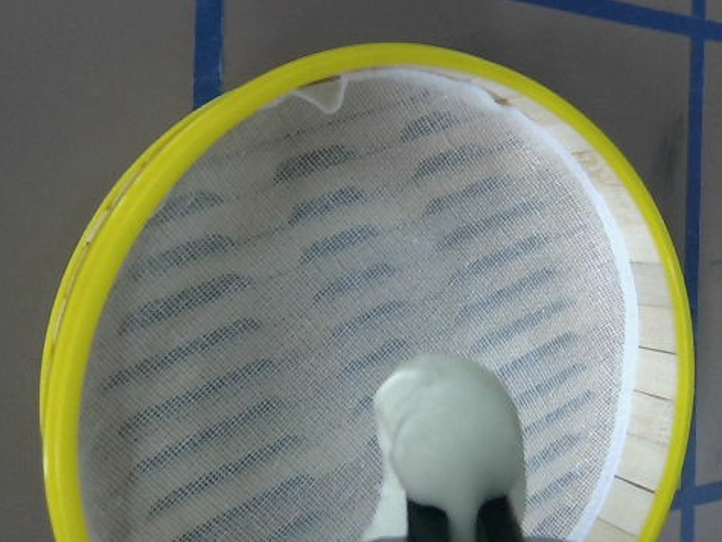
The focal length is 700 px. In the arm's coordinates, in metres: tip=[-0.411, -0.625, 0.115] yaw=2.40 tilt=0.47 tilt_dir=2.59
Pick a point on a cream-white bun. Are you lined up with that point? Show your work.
Cream-white bun: at (445, 440)
Going straight down, the gripper lands at: (307, 414)
Gap right in the image ≈ -0.006 m, after correcting for the viewing angle (in raw pixels, the point is right of the landing spot)
Gap up in the image ≈ 0.019 m, after correcting for the viewing angle (in raw pixels, the point is below the landing spot)
Image right, in the arm's axes = (cos(yaw), sin(yaw)) = (cos(2.40), sin(2.40)) = (-0.737, 0.675)
Image up, in the arm's axes = (-sin(yaw), cos(yaw)) = (-0.675, -0.737)
Move = gap right * image right + gap up * image up = -0.006 * (-0.737, 0.675) + 0.019 * (-0.675, -0.737) = (-0.008, -0.018) m
New position = tip + move = (-0.411, -0.625) + (-0.008, -0.018) = (-0.419, -0.643) m
Distance to move = sqrt((-0.008)^2 + (-0.018)^2) = 0.01970 m
Lined up (within 0.02 m)? 0.01970 < 0.02, so yes
